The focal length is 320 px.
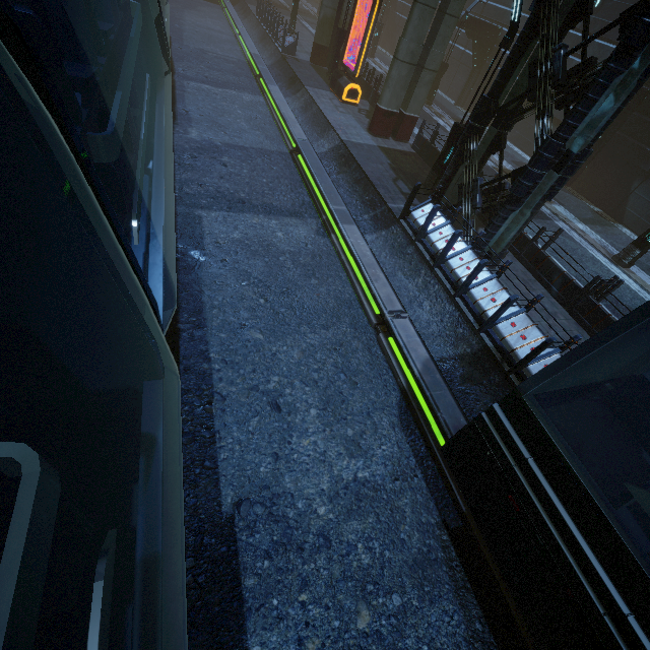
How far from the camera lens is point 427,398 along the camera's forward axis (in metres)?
6.88

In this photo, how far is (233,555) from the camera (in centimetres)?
487

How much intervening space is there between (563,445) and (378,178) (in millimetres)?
11431

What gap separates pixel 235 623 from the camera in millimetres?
4402

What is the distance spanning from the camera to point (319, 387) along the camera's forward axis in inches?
281

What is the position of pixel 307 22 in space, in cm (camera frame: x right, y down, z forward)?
(-183, -3112, 3347)

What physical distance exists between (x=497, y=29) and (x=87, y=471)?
107 feet

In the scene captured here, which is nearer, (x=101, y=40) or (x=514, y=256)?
(x=101, y=40)

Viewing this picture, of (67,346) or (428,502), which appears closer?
(67,346)

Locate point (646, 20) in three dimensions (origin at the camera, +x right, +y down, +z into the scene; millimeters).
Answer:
(5660, -5356, 5723)

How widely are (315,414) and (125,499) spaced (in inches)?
160

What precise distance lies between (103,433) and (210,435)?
278 cm

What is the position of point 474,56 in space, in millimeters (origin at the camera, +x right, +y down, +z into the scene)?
(10904, -19553, 23656)

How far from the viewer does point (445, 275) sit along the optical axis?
9195 millimetres

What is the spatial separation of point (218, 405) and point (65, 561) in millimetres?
3936

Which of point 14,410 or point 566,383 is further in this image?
point 566,383

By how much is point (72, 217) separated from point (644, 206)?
76.7 feet

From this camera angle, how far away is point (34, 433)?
10.2ft

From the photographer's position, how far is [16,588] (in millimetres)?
995

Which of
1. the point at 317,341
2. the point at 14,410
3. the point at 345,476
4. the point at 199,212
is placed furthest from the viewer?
the point at 199,212

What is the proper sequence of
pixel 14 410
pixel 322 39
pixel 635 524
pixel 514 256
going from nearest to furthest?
1. pixel 14 410
2. pixel 635 524
3. pixel 514 256
4. pixel 322 39

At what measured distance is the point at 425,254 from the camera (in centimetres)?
977

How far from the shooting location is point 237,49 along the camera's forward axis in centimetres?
2366
